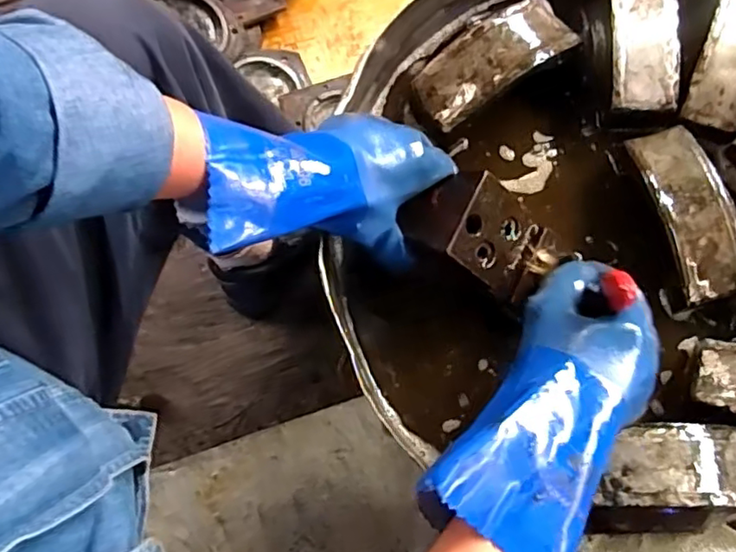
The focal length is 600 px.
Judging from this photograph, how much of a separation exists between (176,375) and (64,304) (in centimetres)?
43.0

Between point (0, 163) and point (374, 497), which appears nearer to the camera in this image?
point (0, 163)

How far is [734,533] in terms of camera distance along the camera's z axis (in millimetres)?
462

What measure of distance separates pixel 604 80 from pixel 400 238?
25.7 centimetres

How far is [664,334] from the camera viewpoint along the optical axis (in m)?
0.511

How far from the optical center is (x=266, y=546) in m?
0.814

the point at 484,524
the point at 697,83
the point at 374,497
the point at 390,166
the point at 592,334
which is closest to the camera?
the point at 484,524

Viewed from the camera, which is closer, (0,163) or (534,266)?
(0,163)

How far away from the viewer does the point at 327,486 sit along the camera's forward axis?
0.820 meters

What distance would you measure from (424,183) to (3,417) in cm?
31.6

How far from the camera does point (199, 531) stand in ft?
2.739

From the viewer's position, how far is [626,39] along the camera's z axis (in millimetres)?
518

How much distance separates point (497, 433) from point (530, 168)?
0.320 meters

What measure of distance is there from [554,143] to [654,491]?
325 mm

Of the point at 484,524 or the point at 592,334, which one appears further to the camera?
the point at 592,334

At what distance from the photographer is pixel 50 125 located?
32.2 centimetres

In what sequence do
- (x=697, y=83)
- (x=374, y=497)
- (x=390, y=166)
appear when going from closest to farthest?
1. (x=390, y=166)
2. (x=697, y=83)
3. (x=374, y=497)

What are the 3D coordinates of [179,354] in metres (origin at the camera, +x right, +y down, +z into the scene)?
(-0.268, 0.115, 0.922)

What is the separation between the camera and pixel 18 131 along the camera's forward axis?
30.7 cm

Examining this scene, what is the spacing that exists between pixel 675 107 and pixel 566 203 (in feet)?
0.428

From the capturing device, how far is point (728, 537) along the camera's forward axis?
46.0 centimetres

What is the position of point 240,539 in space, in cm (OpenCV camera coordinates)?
(-16.3, 35.0, 82.3)

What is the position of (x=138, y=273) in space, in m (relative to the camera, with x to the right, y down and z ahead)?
(-0.190, -0.001, 0.542)
